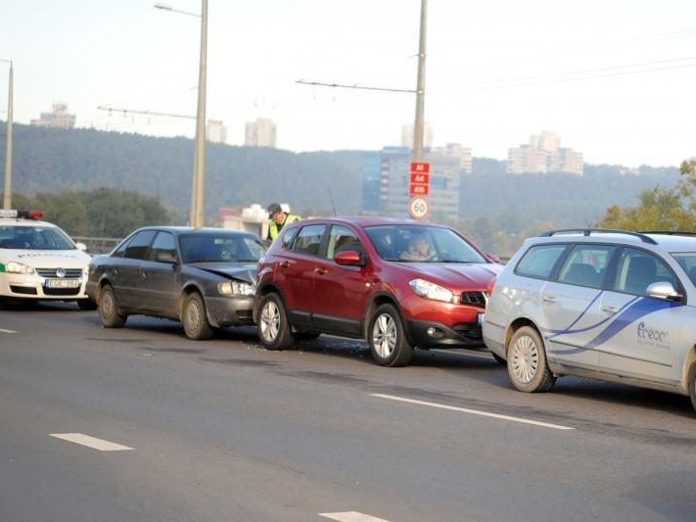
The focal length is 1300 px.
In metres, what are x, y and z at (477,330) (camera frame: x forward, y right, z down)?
(14.37, 1.43, 0.77)

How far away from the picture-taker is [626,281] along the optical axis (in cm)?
1157

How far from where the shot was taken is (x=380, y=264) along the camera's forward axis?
1515cm

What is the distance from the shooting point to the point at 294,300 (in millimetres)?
16521

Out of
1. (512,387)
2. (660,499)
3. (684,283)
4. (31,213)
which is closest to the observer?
(660,499)

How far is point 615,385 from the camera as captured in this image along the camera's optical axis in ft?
43.7

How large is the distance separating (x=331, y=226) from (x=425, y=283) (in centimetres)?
230

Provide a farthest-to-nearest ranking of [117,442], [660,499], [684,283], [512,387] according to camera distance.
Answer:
[512,387] > [684,283] > [117,442] > [660,499]

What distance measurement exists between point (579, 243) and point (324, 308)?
4466mm

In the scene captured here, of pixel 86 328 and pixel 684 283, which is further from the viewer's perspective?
pixel 86 328

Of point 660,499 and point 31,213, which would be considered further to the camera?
point 31,213

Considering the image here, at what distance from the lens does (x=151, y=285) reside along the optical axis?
1907cm

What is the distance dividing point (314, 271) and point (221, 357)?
160cm

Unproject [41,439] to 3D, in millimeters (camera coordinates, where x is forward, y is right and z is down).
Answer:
(9172, -2161, 1257)

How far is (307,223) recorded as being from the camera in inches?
665

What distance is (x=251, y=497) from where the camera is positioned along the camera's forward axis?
23.6 ft

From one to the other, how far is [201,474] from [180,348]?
9196 mm

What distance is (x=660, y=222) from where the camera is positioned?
78242 mm

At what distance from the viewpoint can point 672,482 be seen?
7.79m

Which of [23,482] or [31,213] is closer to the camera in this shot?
[23,482]

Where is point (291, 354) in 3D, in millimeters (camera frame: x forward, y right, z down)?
(16490, -721, 1181)

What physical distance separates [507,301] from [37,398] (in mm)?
4610

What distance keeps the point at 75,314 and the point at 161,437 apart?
14334 mm
